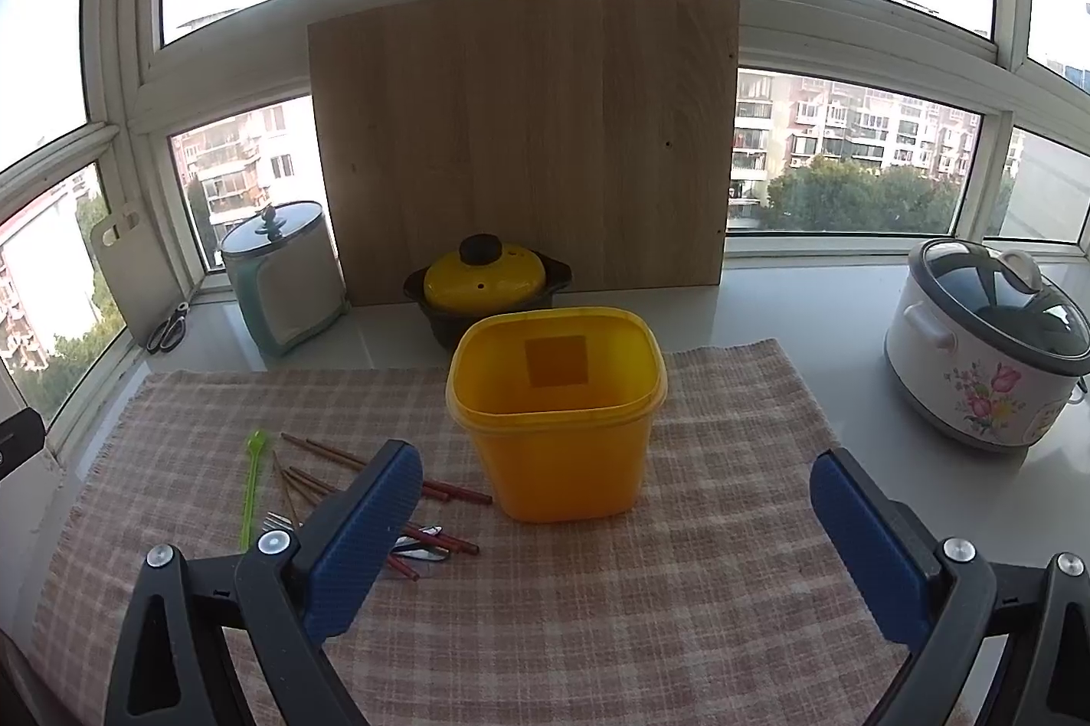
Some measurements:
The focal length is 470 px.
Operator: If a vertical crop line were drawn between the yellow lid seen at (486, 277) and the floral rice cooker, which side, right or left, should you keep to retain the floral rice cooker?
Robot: right
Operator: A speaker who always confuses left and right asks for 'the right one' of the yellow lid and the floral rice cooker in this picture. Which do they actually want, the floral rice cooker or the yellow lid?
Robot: the yellow lid
